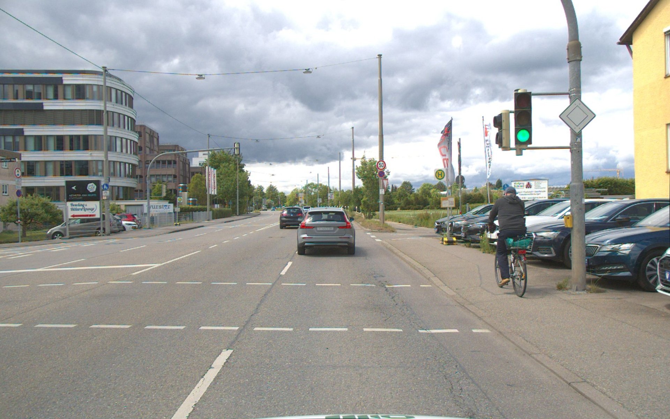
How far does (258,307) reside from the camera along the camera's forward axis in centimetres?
871

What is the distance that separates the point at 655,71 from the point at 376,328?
769 inches

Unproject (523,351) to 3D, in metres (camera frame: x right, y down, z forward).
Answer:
(1.99, 1.50, 6.10)

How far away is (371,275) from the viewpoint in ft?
42.4

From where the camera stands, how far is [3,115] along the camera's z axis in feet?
262

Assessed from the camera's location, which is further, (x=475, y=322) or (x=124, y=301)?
(x=124, y=301)

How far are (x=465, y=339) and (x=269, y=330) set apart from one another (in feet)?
7.99

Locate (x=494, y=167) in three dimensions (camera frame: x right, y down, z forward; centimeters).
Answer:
(1121, -267, 4098)

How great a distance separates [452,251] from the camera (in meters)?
16.9

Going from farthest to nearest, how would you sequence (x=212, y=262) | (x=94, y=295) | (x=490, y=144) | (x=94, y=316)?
(x=490, y=144) > (x=212, y=262) > (x=94, y=295) > (x=94, y=316)

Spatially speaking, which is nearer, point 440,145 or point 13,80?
point 440,145

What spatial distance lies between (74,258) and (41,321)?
1286 cm

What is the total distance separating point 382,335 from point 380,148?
2948cm

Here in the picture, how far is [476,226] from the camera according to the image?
58.6 ft

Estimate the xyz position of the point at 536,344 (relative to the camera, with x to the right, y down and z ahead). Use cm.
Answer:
(220, 148, 634)

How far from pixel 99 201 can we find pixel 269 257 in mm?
22626

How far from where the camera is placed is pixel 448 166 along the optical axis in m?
24.1

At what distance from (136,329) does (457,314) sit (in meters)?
4.44

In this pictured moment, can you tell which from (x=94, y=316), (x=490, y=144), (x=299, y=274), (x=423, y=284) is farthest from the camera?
(x=490, y=144)

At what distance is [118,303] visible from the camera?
8.94m

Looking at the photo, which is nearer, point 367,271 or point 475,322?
point 475,322

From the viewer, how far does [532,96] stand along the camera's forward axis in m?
8.95

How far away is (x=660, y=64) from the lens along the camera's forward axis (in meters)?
21.3
